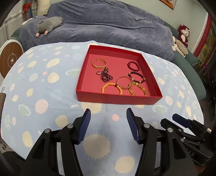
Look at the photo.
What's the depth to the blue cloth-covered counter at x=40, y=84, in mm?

215 millimeters.

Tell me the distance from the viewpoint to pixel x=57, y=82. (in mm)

233 millimeters.

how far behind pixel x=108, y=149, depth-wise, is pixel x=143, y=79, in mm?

155 millimeters.

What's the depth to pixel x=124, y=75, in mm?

305 millimeters.

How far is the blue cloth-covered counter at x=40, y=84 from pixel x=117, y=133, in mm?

287 millimeters.

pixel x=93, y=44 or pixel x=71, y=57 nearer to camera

Pixel x=71, y=57.

